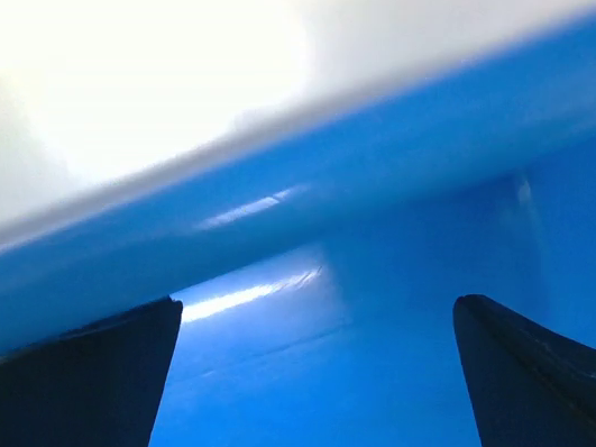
Relative to the camera, the surface at <70, 386> sits at a depth of 8.7 cm.
Relative to the camera, the surface at <15, 329> sits at a depth of 10.4 cm.
Relative to the camera, the surface at <390, 408> sits at a depth of 22.4 cm.
Relative to the camera, the surface at <405, 353> sits at a depth of 21.5 cm.
Relative to the camera, the surface at <54, 198> sits at a depth of 21.2 cm.
